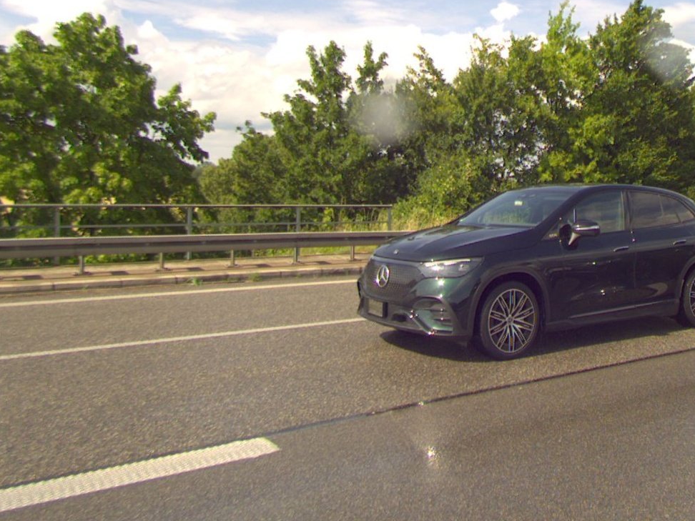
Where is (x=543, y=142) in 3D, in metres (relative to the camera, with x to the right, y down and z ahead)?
(6.96, -4.01, 24.37)

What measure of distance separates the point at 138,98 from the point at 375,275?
17.7 metres

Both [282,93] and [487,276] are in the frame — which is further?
[282,93]

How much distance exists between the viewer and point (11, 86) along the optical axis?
18.1 metres

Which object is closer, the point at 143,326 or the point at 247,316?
the point at 143,326

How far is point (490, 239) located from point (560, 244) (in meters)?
0.79

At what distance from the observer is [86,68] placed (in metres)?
21.7

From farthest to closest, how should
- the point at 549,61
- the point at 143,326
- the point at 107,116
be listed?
the point at 549,61, the point at 107,116, the point at 143,326

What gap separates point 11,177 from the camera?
1791 cm

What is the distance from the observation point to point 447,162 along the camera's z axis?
2160 centimetres

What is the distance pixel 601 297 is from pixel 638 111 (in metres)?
21.2

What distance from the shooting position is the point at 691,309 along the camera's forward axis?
7.82 metres

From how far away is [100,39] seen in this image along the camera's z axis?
65.8ft

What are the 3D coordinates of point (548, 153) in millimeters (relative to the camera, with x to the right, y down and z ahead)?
(6872, -3507, 23436)

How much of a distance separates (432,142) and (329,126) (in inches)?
140

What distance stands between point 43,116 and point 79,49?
1.93 meters

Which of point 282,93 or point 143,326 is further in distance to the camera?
point 282,93

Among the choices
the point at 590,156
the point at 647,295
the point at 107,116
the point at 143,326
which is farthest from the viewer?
the point at 590,156

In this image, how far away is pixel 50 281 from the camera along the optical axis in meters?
12.4

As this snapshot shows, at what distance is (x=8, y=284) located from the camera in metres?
12.2

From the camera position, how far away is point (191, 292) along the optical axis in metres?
11.5

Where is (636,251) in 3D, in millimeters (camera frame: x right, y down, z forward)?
(3098, -76, 7262)

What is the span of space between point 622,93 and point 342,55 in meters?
10.1
